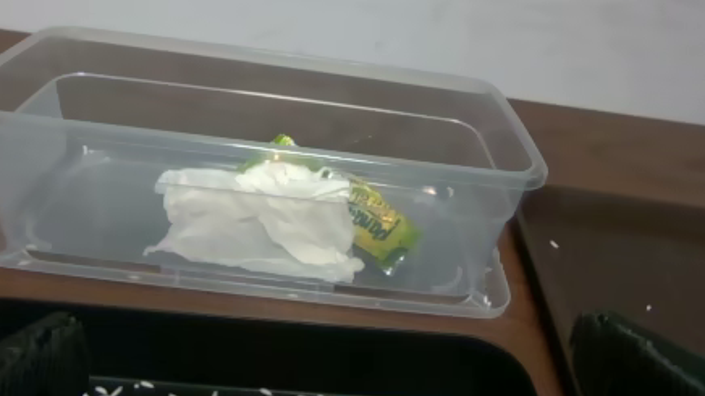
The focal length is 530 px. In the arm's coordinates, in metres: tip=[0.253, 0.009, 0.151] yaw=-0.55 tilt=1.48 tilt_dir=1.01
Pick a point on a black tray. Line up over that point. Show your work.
Black tray: at (408, 383)
Going straight down, the gripper lands: below the picture
Error right in the picture: about 0.062 m
Error up in the picture: about 0.101 m
Picture right, in the arm's axes = (cos(yaw), sin(yaw)) = (cos(-0.55), sin(-0.55)) = (0.853, -0.523)
Picture up, in the arm's axes = (-sin(yaw), cos(yaw)) = (0.523, 0.853)
Move = error right * picture right + error up * picture up = 0.062 * (0.853, -0.523) + 0.101 * (0.523, 0.853) = (0.106, 0.054) m
Goal = tip + move = (0.253, 0.009) + (0.106, 0.054) = (0.359, 0.063) m
Length of the move = sqrt(0.106^2 + 0.054^2) = 0.119 m
Lined up already (within 0.02 m)? 0.119 >= 0.02, so no
